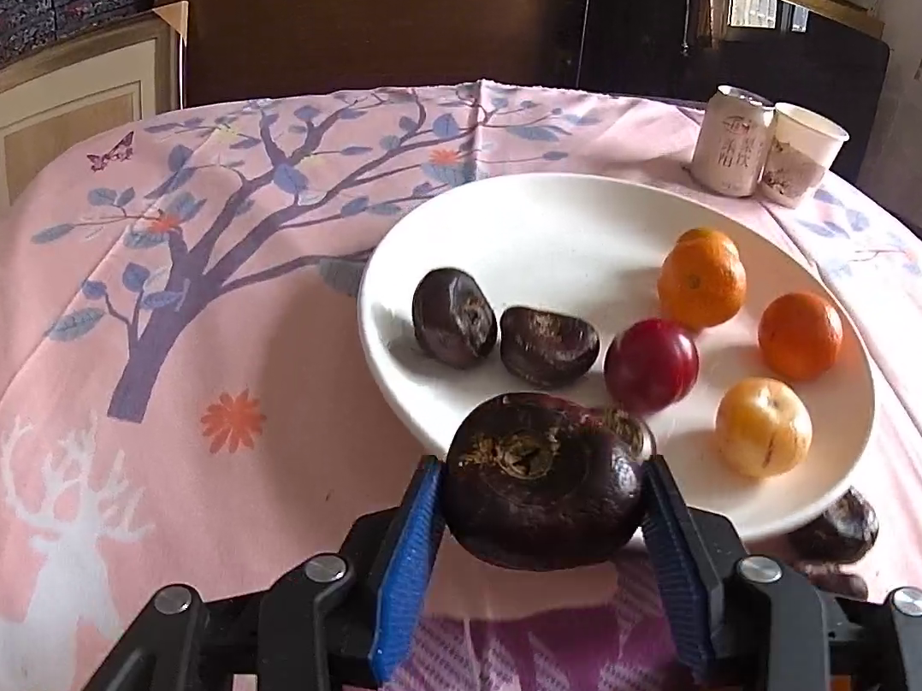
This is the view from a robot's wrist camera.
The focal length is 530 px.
**Measuring x from the photo's centre, increasing to the right, is the cloth at (141, 397)'s horizontal error positive or negative?**
negative

**In a right-to-left scan of the image, is the cloth at (141, 397) met before or after the midpoint?**
after

